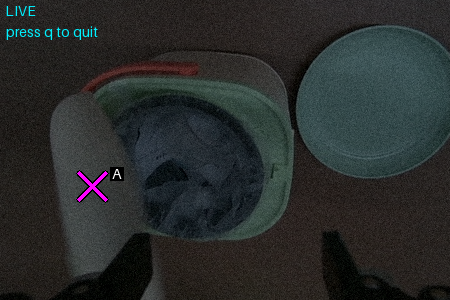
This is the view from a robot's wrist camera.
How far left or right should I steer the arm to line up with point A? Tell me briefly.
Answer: I'd say 3.7 inches left.
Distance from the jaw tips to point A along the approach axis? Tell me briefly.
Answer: I'd say 2.1 inches.
